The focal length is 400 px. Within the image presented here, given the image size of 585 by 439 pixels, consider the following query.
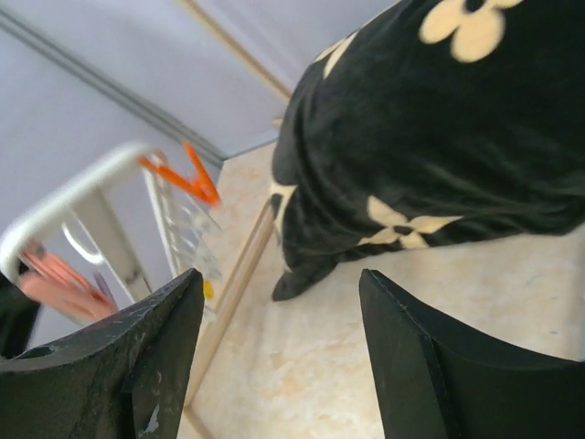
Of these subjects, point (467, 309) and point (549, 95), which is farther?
point (467, 309)

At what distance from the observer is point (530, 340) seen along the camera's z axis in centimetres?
40.3

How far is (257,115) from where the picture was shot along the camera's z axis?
2.894 ft

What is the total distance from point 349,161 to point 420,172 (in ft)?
0.254

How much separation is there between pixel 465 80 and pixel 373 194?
0.480 feet

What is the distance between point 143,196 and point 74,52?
319mm

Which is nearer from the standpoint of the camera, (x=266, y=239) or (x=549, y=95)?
(x=549, y=95)

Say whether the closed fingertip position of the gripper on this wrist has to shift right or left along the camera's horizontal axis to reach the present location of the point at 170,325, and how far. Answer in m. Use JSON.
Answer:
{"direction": "left", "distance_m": 0.030}

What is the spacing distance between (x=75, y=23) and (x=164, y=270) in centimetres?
51.9

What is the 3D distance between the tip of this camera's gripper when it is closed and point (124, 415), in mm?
79

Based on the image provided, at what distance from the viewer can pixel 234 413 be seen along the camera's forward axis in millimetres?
628

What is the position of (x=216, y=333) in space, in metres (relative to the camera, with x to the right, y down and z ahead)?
(-0.141, 0.210, 0.726)

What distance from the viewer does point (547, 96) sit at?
32.7 centimetres

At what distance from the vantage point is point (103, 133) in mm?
842

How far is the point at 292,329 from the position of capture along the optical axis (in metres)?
0.625

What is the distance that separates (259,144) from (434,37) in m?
0.599

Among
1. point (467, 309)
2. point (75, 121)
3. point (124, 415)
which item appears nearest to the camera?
point (124, 415)

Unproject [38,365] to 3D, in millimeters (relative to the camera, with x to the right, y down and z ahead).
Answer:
(-40, 23, 62)

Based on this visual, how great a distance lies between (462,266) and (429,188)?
131 millimetres

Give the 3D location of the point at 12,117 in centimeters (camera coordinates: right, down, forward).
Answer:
(-51.7, -18.8, 72.4)

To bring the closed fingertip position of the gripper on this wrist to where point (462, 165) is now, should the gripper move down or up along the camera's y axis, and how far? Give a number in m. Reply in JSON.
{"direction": "up", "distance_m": 0.075}

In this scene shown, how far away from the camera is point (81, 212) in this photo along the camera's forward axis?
265 millimetres

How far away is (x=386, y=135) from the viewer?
408 mm

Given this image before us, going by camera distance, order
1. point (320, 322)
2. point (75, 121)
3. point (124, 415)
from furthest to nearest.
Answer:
point (75, 121)
point (320, 322)
point (124, 415)

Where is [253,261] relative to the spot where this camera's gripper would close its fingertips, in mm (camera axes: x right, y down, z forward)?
(-70, 57, 597)

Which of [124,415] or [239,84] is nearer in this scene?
[124,415]

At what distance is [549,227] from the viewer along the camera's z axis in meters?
0.417
